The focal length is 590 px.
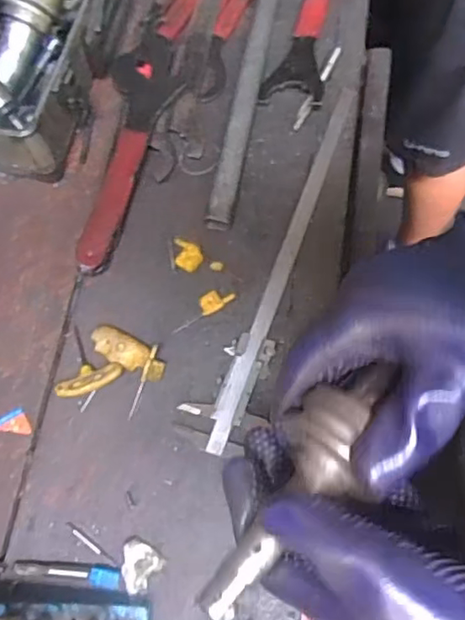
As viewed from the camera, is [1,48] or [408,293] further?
[1,48]

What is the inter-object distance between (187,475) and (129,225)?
0.241 m

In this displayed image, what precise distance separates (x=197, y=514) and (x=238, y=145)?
0.344 m

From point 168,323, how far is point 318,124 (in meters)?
0.259

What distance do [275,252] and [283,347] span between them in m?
0.097

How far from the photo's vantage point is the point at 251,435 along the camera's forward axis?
0.323 meters

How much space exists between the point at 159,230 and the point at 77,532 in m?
0.278

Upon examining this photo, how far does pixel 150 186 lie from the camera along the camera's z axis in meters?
0.585

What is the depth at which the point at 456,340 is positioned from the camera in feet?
0.814

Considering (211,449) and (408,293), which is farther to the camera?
(211,449)

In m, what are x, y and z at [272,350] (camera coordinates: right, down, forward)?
(0.036, 0.036, 0.521)

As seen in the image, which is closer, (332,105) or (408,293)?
(408,293)

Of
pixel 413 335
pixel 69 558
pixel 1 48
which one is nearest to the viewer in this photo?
pixel 413 335

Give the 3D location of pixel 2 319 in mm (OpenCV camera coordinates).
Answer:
(-206, 9, 543)

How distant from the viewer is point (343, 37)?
0.647 m

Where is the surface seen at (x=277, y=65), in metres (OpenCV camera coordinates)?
(0.049, -0.259, 0.628)

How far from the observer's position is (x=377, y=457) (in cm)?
24.9

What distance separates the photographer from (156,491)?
0.489m

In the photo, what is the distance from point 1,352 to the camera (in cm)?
53.1

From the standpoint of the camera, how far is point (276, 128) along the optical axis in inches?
24.16

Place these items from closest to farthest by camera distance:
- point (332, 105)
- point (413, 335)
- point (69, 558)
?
point (413, 335) < point (69, 558) < point (332, 105)

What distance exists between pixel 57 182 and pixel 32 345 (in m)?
0.169

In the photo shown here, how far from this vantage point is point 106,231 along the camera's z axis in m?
0.557
